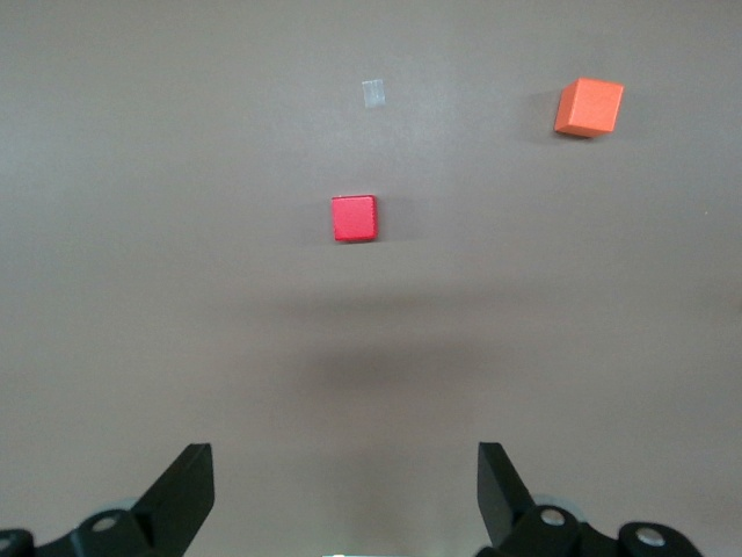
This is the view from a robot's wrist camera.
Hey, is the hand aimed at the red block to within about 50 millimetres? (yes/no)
no
